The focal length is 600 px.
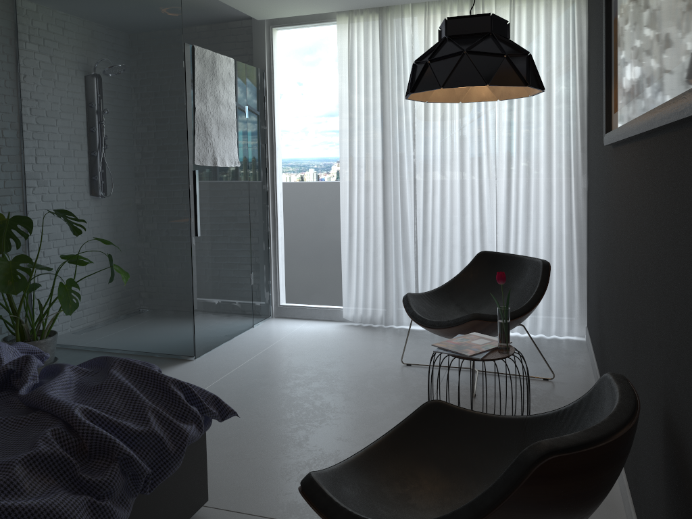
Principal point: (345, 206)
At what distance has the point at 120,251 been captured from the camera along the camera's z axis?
4144 millimetres

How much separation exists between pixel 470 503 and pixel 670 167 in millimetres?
895

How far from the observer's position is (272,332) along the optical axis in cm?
466

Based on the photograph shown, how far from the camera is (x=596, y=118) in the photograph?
3.49 metres

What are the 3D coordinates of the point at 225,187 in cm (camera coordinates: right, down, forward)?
(-89, -14, 438)

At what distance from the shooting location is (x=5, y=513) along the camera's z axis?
1309mm

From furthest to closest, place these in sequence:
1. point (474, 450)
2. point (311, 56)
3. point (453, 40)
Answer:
point (311, 56)
point (453, 40)
point (474, 450)

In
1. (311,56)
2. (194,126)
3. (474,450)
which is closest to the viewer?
(474,450)

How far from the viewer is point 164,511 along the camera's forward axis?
1962 mm

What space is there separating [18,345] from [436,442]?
1601mm

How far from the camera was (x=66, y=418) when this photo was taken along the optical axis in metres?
1.60

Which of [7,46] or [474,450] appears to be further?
[7,46]

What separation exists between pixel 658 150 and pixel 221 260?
3303 millimetres

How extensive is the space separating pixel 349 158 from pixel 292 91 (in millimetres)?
817

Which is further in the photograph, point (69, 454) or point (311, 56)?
point (311, 56)

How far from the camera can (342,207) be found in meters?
4.80

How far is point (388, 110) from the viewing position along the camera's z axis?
4.67 meters

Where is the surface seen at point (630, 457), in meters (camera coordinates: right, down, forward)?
(0.99, 0.88, 2.08)

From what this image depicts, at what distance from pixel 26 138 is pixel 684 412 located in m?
4.43

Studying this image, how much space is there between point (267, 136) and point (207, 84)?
38.4 inches

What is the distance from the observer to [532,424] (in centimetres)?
184

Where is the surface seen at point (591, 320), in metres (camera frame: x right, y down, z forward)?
(1.59, 0.74, 3.86)

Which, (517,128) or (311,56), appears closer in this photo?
(517,128)
